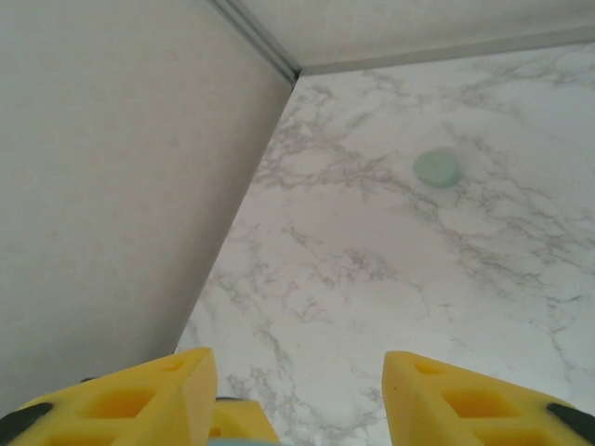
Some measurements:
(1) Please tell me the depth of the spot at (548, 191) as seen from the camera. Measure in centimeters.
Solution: 40.5 cm.
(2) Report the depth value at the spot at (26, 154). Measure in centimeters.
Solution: 52.7 cm.
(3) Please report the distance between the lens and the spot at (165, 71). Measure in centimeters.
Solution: 64.9 cm.
